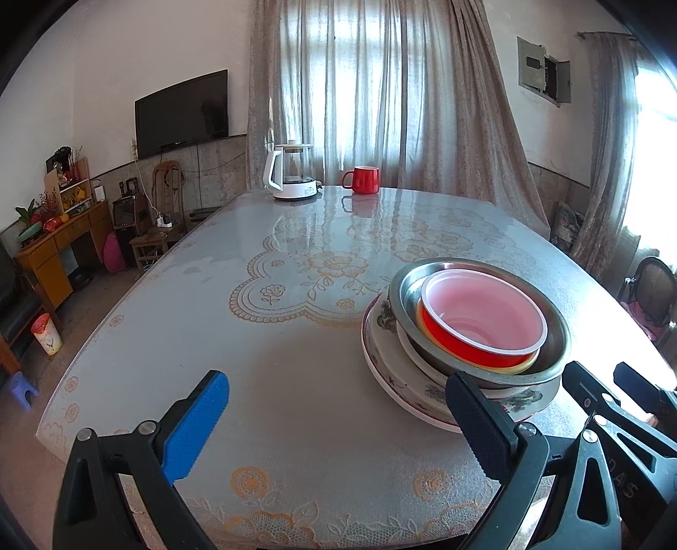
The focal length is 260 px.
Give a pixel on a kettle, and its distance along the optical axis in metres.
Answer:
[292, 171], 0.673 metres

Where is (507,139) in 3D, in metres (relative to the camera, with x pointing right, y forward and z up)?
(1.315, 1.402, 1.196)

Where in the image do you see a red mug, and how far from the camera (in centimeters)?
(362, 180), 76.1 centimeters

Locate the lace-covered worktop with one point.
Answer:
(262, 381)

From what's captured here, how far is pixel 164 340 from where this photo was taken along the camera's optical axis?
0.25 m

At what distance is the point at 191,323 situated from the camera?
0.894ft

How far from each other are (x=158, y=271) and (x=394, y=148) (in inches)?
72.37

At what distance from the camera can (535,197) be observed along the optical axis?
153.0cm

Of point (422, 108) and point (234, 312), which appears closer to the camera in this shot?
point (234, 312)

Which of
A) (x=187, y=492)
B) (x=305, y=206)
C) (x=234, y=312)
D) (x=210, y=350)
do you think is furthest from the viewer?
(x=305, y=206)

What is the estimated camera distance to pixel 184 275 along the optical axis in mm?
363

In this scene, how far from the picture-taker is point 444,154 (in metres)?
1.59

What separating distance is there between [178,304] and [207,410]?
27.1 cm

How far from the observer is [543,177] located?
5.877 feet

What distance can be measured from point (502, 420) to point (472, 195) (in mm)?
1959

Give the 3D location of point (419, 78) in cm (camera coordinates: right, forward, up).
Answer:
(60.6, 132.5, 157.6)

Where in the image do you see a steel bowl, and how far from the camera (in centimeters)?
(431, 355), 15.1 centimeters

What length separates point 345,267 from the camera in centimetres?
38.7

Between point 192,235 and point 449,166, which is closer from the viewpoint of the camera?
point 192,235

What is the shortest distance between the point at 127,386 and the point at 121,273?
260.5 centimetres

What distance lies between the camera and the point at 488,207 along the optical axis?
2.609 ft

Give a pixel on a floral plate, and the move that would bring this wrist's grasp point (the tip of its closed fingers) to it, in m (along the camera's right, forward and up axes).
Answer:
[385,357], offset (0.037, 0.059, -0.012)
